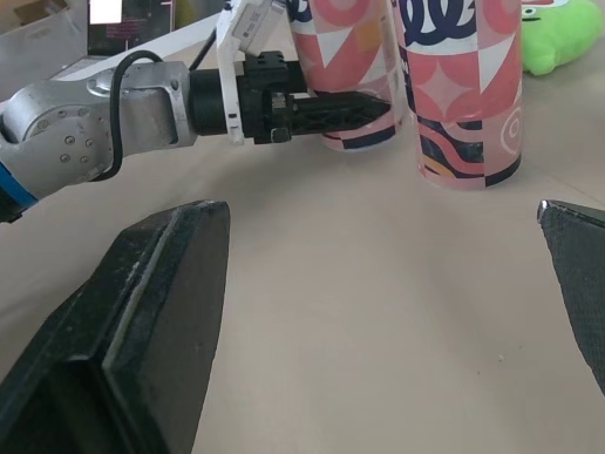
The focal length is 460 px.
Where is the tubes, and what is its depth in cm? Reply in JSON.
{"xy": [463, 43], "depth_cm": 23.0}
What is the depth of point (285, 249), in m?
0.287
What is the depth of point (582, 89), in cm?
33.8
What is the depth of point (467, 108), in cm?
25.3
